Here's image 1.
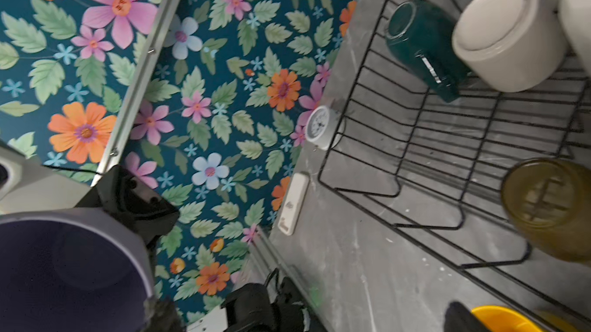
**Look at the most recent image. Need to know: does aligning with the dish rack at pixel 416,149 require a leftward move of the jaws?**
No.

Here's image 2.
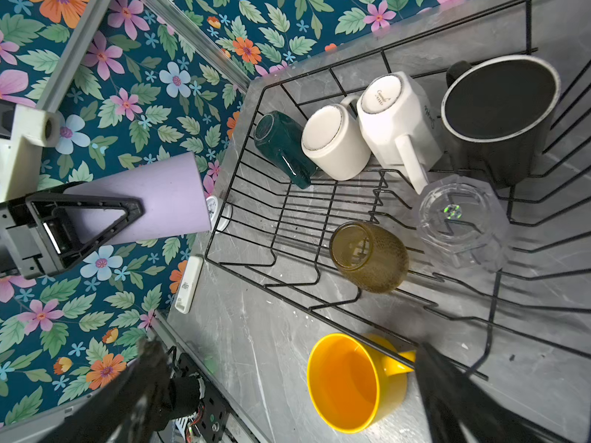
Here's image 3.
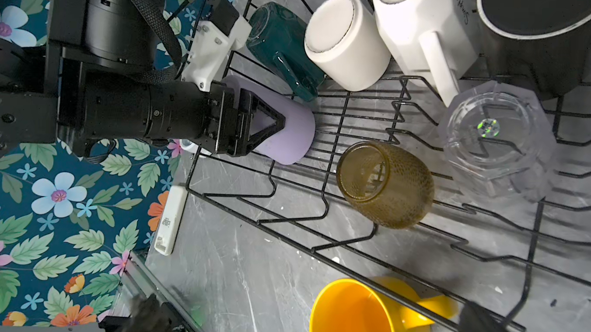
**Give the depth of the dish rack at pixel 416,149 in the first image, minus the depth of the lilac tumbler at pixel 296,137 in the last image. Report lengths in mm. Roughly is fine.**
68 millimeters.

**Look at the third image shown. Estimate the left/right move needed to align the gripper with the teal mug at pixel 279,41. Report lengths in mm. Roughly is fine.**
Left 34 millimeters.

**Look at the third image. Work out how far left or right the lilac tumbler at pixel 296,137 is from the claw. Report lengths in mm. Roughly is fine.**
Left 12 millimeters.

